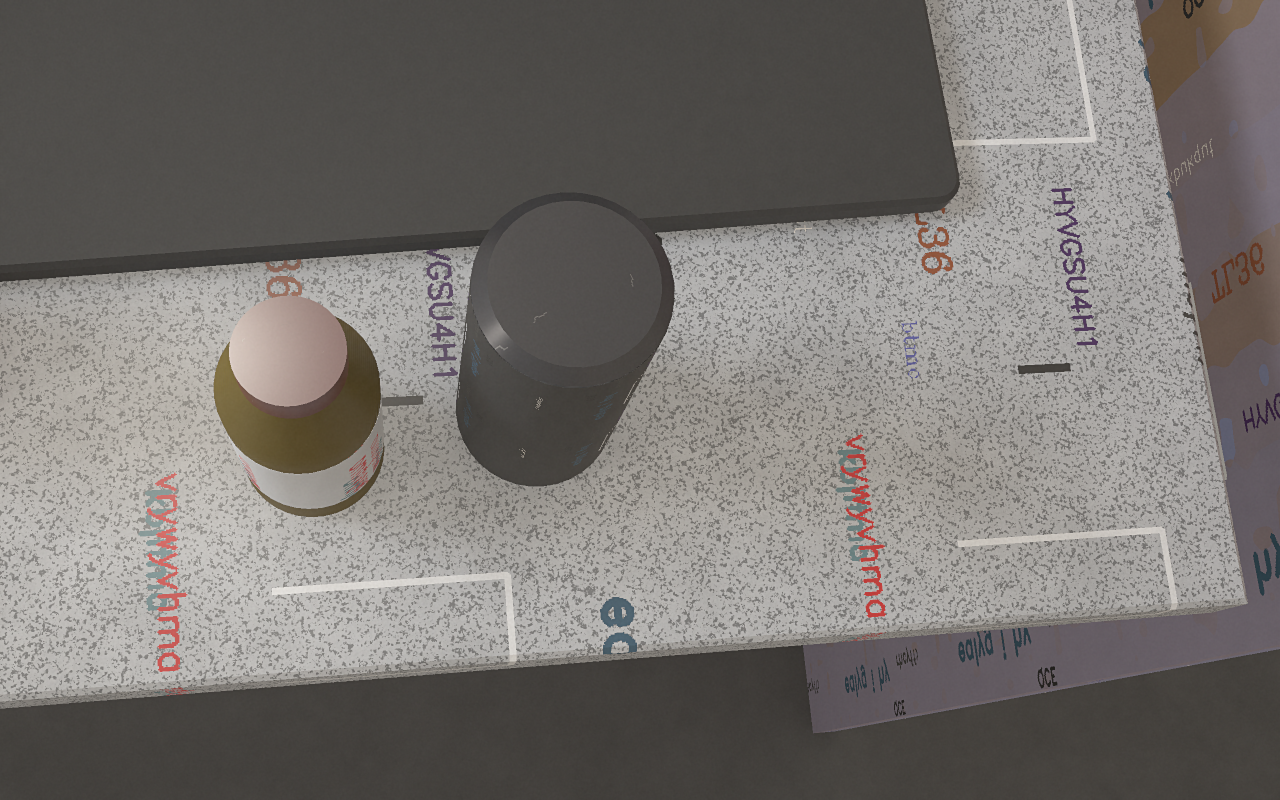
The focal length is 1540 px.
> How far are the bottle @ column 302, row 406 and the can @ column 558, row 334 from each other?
About 70 millimetres.
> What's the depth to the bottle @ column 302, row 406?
About 399 millimetres.
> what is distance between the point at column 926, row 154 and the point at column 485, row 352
About 224 millimetres.
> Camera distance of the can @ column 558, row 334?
About 390 millimetres.
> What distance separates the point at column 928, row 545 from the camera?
About 530 millimetres.
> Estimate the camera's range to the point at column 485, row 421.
About 458 millimetres.
